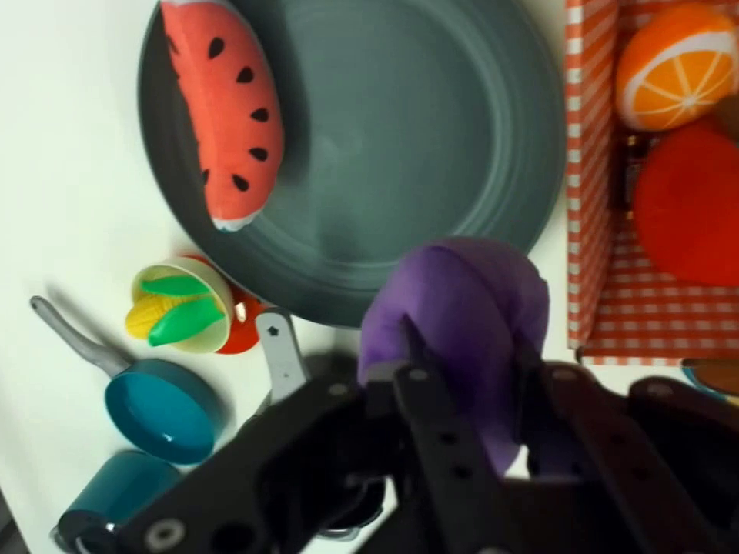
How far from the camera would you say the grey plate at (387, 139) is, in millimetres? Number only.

349

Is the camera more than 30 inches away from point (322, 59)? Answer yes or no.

no

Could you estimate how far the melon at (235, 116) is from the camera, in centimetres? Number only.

30.8

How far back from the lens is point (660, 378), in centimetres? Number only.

12.5

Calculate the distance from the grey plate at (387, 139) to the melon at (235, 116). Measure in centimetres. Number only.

9.4

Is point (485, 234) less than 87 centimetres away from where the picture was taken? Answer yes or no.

yes

